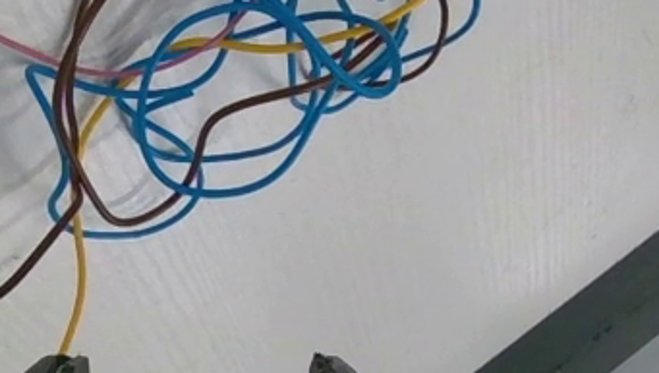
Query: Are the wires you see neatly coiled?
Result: No, they are in a loose tangle.
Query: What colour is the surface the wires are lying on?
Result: White.
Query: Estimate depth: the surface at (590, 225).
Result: 39.8cm.
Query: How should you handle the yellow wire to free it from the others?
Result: Pull gently and slowly, without yanking.
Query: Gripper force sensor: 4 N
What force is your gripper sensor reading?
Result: My gripper force sensor is reading 4 N.
